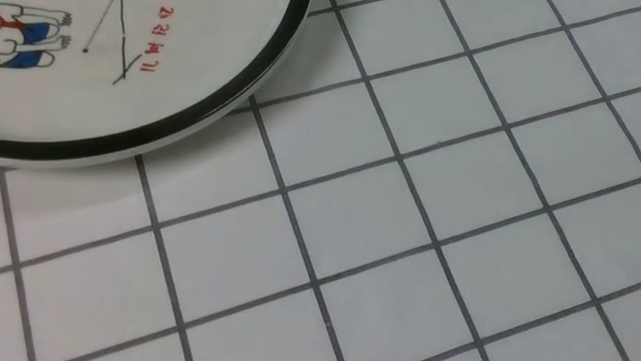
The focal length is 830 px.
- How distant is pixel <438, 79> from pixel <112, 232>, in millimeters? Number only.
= 143
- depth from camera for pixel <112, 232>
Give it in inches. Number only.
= 12.3
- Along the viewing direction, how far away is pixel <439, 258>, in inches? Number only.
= 12.1
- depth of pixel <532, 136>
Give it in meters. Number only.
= 0.334
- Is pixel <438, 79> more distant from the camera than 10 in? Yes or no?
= yes
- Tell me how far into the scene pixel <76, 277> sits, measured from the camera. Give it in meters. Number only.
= 0.304
